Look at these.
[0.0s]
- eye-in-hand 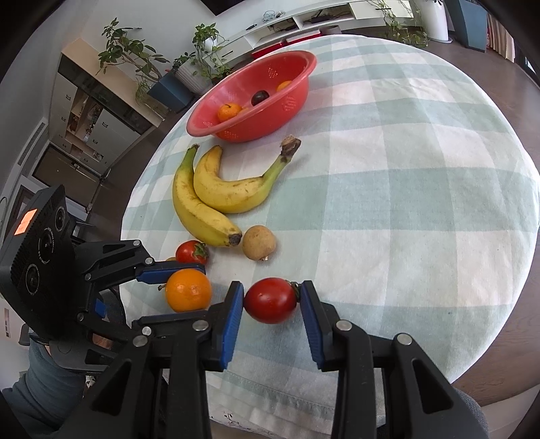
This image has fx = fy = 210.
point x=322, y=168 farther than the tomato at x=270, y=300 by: 73 millimetres.
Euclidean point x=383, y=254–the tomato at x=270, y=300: 83 millimetres.
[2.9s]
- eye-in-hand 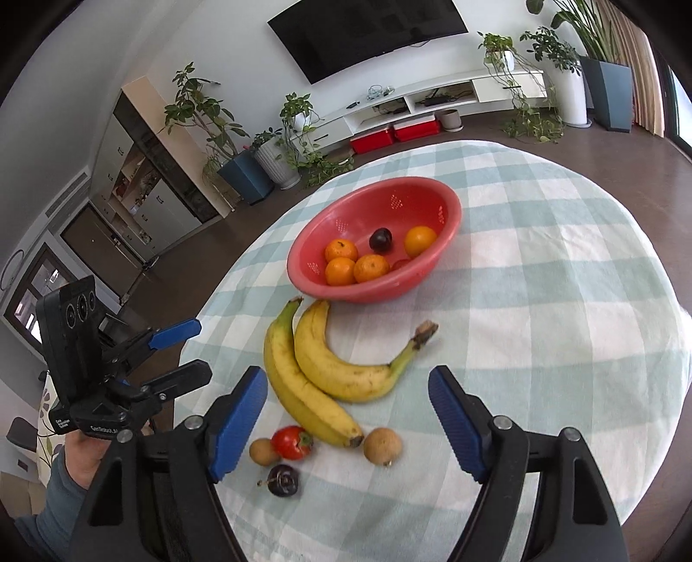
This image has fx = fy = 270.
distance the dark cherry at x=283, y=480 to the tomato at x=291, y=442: 34 millimetres.
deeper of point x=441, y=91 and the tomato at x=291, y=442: Point x=441, y=91.
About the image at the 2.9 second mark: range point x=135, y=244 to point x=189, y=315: 4005 millimetres.
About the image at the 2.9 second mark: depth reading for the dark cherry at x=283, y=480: 172 millimetres.
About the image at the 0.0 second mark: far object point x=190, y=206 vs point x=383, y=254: Point x=190, y=206.
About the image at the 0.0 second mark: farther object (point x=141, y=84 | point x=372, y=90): Point x=141, y=84.
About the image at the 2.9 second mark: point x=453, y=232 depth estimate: 203 millimetres.
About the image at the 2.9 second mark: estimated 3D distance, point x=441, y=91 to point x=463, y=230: 1990 millimetres.
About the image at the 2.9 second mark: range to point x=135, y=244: 4032 millimetres.
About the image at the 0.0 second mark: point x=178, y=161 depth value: 340 millimetres.
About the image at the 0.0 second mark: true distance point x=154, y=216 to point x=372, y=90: 374 millimetres.
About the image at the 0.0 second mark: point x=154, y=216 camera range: 308 millimetres.
